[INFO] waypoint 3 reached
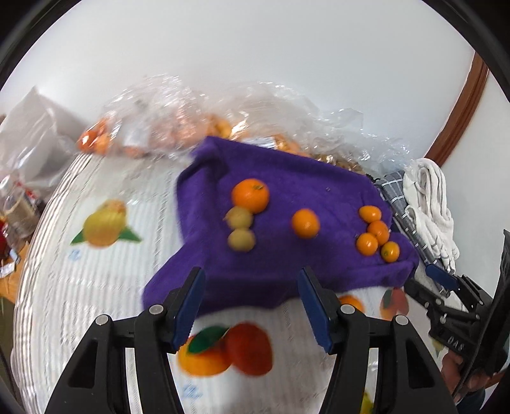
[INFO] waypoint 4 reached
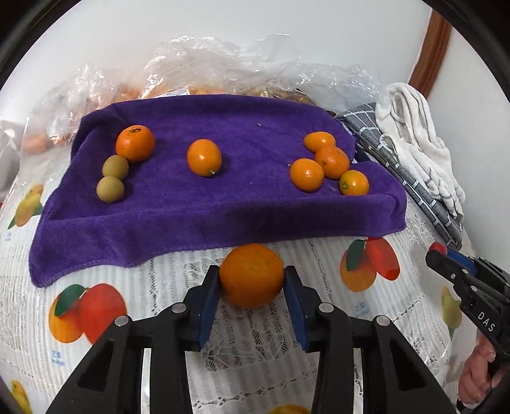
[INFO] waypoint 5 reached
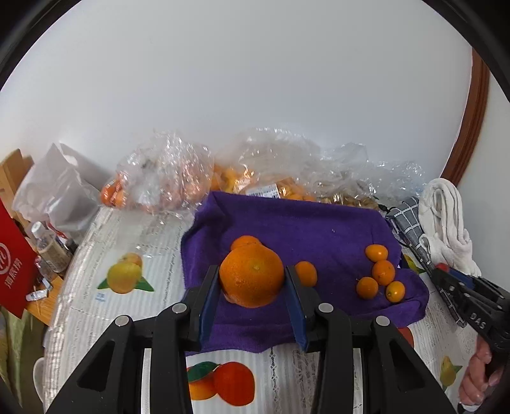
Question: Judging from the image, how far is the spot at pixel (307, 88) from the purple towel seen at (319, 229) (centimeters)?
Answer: 26.8 cm.

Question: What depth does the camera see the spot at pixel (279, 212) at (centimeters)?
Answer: 32.3 cm.

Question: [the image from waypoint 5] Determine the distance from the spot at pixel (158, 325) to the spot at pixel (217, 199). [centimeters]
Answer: 25.3 cm.

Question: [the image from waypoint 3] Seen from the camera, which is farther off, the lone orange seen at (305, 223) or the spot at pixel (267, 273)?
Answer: The lone orange seen at (305, 223).

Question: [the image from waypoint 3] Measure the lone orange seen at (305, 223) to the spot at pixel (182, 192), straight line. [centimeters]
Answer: 14.4 cm.

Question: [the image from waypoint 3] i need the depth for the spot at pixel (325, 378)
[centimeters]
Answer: 13.6 cm.

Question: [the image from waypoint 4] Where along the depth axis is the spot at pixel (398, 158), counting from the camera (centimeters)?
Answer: 23.7 cm.

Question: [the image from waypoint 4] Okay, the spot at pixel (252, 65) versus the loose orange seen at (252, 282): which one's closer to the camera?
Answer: The loose orange seen at (252, 282).

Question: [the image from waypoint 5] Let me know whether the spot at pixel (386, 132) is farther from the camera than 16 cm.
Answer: Yes.

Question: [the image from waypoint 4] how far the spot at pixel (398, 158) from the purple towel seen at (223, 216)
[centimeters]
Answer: 29.5 cm.

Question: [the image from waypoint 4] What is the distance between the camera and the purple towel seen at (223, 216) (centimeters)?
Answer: 11.9 cm.

